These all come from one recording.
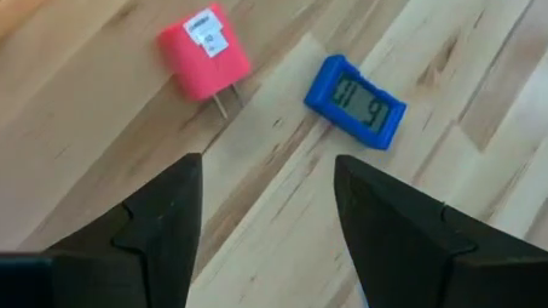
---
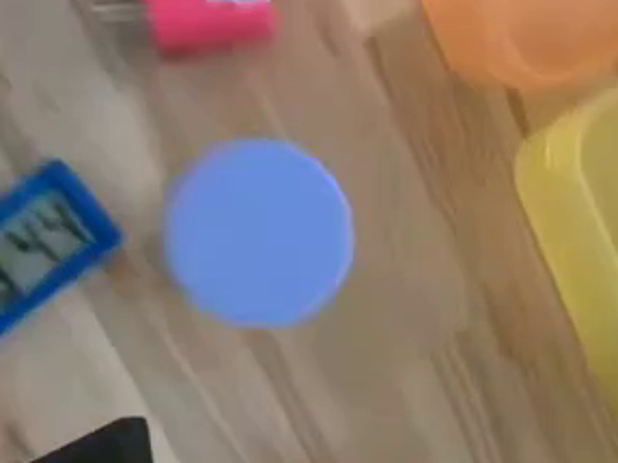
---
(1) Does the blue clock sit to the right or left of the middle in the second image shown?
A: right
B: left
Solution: B
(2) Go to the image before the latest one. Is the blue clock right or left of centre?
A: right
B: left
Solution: A
